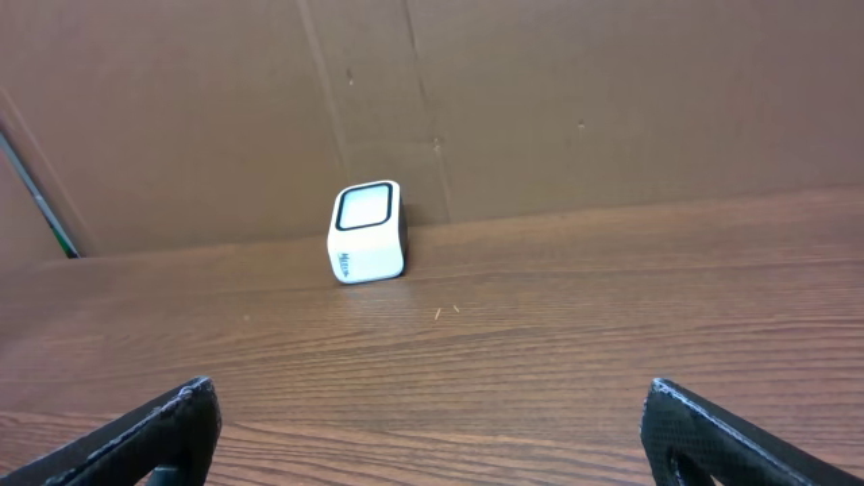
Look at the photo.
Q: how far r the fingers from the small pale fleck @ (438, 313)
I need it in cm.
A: 36
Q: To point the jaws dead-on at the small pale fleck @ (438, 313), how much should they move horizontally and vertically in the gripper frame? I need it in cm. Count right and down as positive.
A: [1, 19]
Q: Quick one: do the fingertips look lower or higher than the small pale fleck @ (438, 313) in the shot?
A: lower
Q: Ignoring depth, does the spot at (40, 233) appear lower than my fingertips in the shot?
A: no
